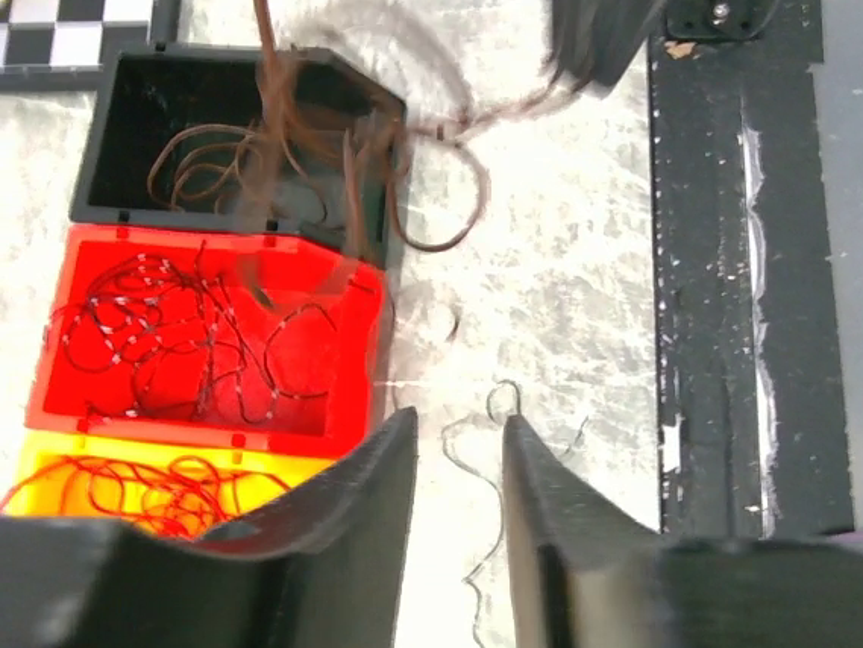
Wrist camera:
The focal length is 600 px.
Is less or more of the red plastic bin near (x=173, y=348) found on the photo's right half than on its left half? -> less
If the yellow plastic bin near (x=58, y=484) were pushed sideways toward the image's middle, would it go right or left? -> right
